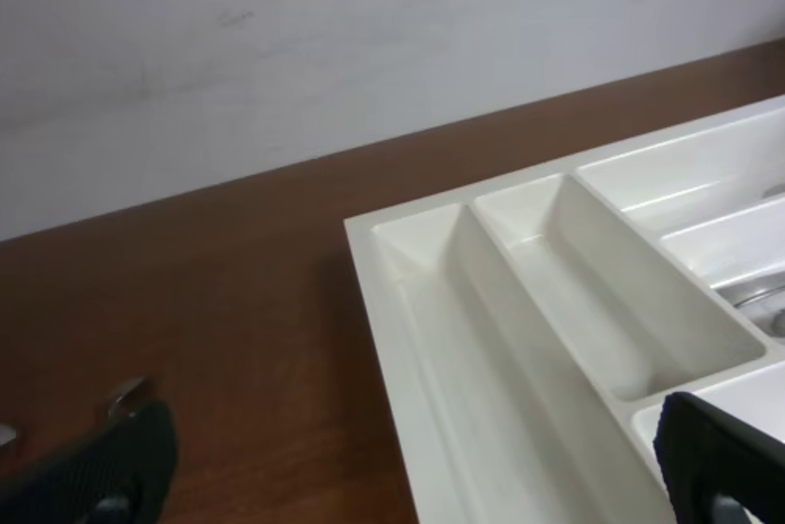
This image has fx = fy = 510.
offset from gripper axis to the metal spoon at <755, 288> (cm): 21.0 to the right / 9.4 down
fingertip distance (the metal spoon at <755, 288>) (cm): 30.6
